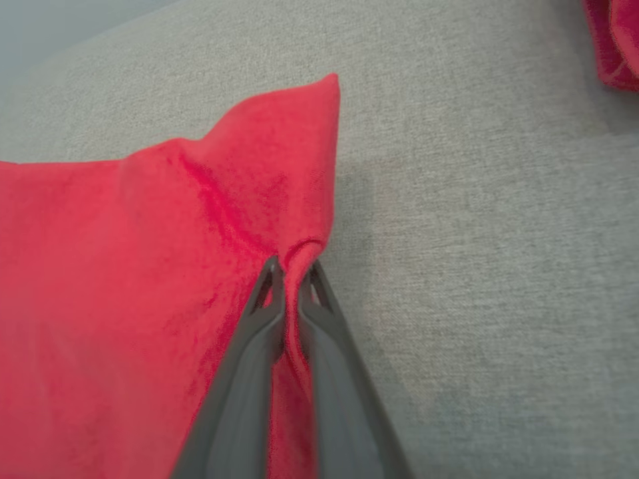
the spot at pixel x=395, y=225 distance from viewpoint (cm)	14.3
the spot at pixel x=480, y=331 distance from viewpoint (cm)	12.5
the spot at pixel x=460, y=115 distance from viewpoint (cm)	15.6
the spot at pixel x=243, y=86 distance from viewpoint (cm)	19.4
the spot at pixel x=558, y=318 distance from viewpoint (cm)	12.2
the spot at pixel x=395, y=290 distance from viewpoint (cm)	13.5
